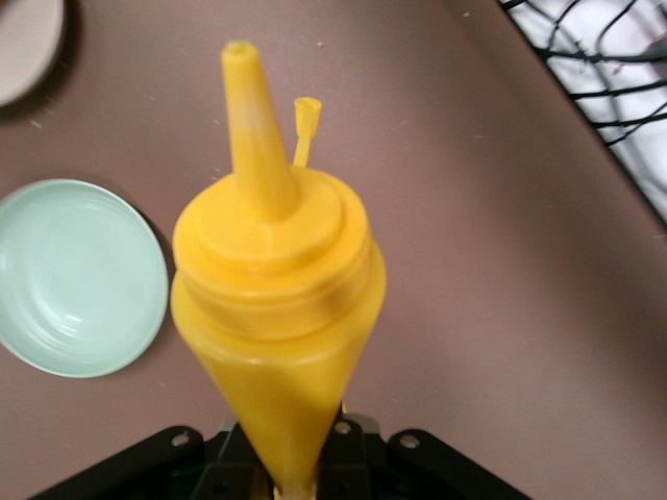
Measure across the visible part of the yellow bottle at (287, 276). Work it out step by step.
Actual span: about 5.0 cm
Edges: (173, 245), (383, 303)
Span in pixels = sqrt((383 - 173)^2 + (303 - 245)^2) = 218 px
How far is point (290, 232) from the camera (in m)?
0.084
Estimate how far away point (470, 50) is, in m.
0.379
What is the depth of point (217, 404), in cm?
42.9
